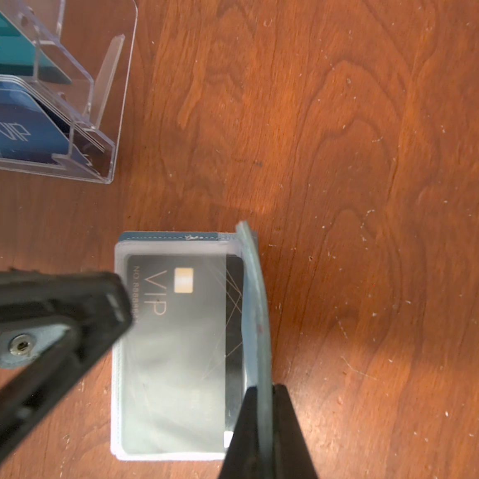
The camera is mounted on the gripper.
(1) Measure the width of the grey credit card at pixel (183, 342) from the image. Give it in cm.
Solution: Side to side, the width of the grey credit card at pixel (183, 342) is about 5.6 cm.
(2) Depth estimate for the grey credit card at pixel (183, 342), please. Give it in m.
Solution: The grey credit card at pixel (183, 342) lies at roughly 0.129 m from the camera.
